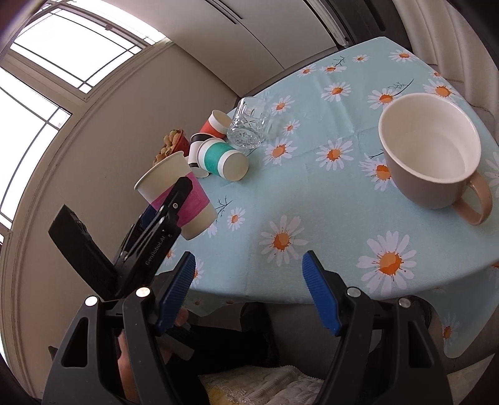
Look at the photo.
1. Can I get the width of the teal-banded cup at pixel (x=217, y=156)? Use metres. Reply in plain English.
Somewhere near 0.058 metres.
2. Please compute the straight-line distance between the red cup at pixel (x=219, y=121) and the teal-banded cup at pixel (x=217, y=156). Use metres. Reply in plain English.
Estimated: 0.154 metres.
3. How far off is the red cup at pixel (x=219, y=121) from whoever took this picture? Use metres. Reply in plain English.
Around 0.424 metres.
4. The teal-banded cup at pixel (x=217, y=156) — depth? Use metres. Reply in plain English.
Approximately 0.325 metres.
